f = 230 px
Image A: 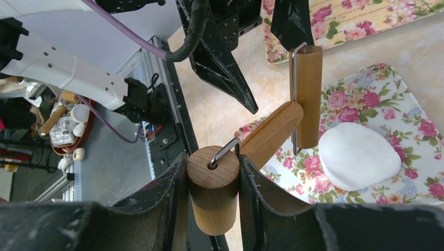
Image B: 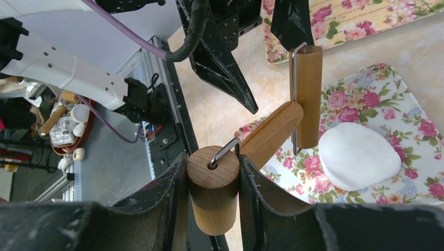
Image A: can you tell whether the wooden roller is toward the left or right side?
Right
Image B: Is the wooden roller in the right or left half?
Right
